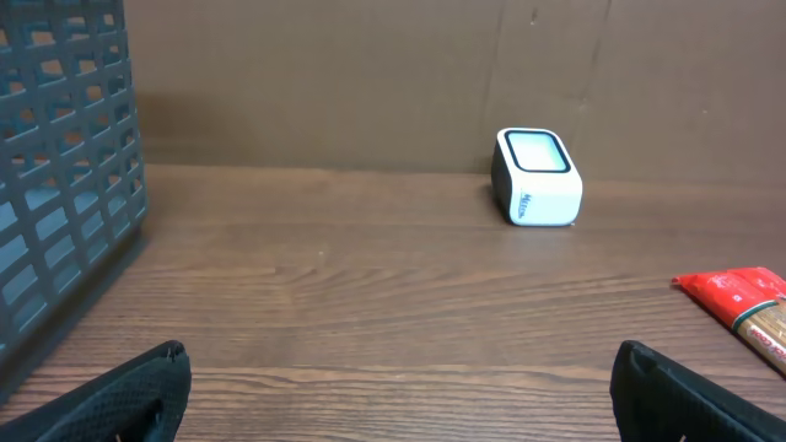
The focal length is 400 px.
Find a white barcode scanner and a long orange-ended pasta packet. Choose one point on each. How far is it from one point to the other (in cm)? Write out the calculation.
White barcode scanner: pixel (536, 179), depth ~ 47.5 cm
Long orange-ended pasta packet: pixel (738, 292), depth ~ 35.5 cm
Difference in the image plane ~ 18.2 cm
Depth difference = 47.5 - 35.5 = 12.0 cm
Straight-line distance = sqrt(difference in the image plane**2 + depth difference**2) = sqrt(18.2**2 + 12.0**2) = 21.8 cm
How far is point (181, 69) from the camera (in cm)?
55.7
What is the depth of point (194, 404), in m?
0.26
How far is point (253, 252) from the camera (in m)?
0.42
